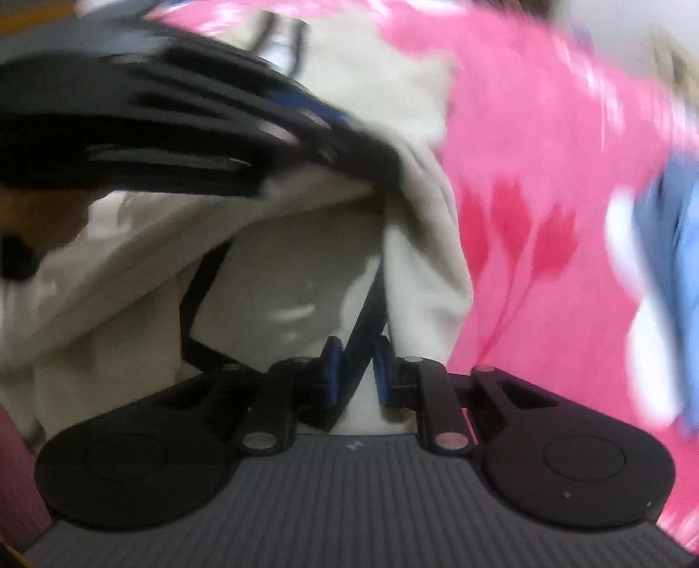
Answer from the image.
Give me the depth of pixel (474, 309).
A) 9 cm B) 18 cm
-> B
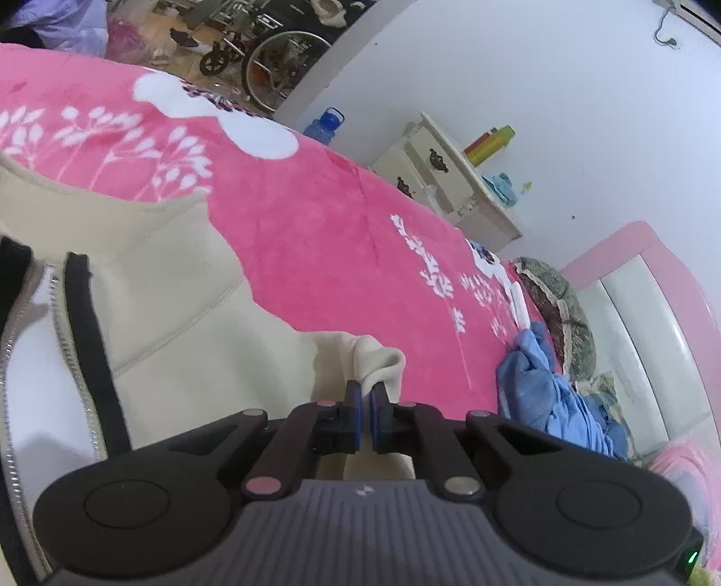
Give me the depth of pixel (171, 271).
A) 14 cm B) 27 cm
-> A
